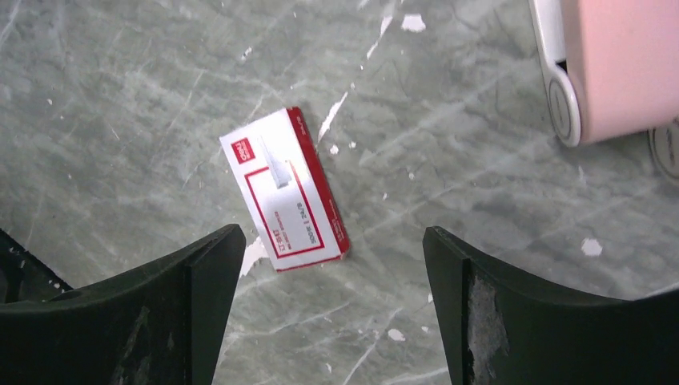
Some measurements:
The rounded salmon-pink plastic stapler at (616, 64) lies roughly 11 cm from the fingertips.
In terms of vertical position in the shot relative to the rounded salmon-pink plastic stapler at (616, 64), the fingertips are further down.
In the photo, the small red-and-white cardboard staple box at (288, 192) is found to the left of the gripper.
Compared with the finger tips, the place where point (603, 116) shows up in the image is higher.
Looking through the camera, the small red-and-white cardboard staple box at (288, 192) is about 16 cm away.
